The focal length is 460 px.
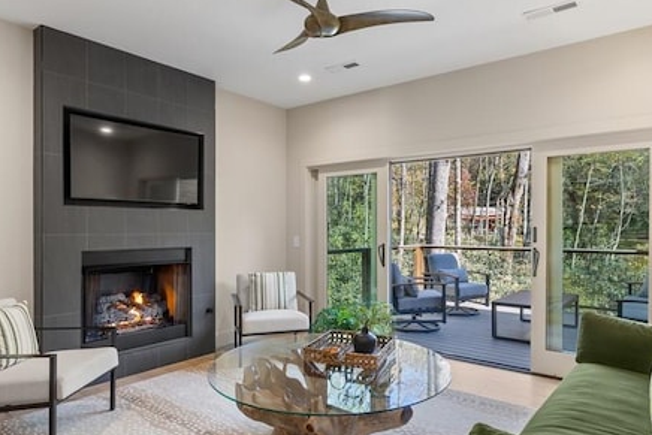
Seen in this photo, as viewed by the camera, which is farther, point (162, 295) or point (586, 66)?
point (162, 295)

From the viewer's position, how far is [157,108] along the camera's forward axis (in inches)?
167

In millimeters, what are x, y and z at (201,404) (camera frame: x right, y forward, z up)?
(-870, 3175, -1304)

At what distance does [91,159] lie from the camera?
376cm

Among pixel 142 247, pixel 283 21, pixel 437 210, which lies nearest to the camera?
pixel 283 21

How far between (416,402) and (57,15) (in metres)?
3.45

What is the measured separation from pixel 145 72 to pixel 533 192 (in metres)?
3.51

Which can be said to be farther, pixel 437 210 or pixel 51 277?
pixel 437 210

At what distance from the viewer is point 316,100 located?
5.36 m

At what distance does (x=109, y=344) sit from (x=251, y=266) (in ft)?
6.05

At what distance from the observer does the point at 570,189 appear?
3.78 meters

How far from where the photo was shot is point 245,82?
4762mm

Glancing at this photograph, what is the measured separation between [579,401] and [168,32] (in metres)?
3.56

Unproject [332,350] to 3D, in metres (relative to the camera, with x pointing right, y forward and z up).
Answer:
(0.04, 2.67, -0.78)

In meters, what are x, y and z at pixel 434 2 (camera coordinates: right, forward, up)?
(0.71, 3.09, 1.41)

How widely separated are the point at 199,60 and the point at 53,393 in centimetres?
290

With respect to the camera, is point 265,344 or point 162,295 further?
point 162,295

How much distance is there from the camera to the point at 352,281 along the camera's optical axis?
5.27 metres

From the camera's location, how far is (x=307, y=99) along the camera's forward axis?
5.31 m

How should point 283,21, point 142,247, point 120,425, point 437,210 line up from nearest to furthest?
1. point 120,425
2. point 283,21
3. point 142,247
4. point 437,210

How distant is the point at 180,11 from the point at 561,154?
3109 millimetres

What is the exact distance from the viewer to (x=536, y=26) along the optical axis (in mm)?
3410

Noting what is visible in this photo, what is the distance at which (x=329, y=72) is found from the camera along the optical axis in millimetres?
4418
